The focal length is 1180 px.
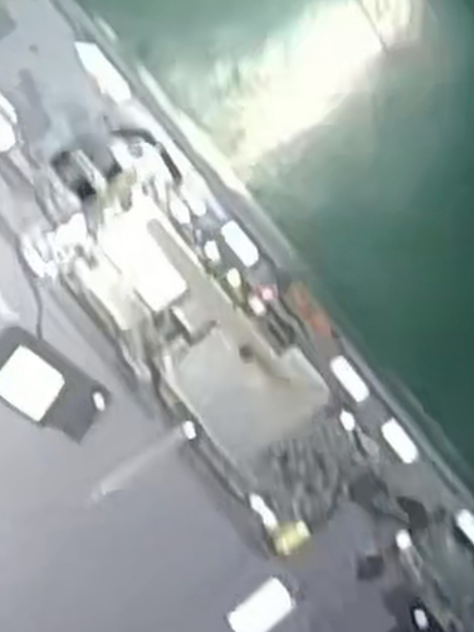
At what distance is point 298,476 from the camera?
0.382 m

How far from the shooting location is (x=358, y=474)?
0.384 meters

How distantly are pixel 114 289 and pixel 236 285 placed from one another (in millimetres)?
39

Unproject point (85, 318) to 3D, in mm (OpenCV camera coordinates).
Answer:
(-48, 1, 371)

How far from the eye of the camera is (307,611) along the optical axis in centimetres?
38.7

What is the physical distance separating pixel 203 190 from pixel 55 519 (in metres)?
0.113

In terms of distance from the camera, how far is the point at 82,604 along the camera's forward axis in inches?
14.82

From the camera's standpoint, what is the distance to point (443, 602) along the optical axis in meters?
0.388

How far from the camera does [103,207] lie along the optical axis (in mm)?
370

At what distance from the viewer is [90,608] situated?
377mm

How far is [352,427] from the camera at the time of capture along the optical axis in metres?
0.382

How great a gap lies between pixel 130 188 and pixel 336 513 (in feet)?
0.399

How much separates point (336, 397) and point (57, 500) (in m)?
0.093

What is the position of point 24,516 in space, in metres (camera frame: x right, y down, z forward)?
(-0.067, 0.063, 0.372)

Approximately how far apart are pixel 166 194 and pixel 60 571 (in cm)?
12.3

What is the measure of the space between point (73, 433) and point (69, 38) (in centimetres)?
12.4

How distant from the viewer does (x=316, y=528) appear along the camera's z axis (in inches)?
15.14

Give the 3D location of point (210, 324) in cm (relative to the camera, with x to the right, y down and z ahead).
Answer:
(-0.8, 0.2, 37.5)
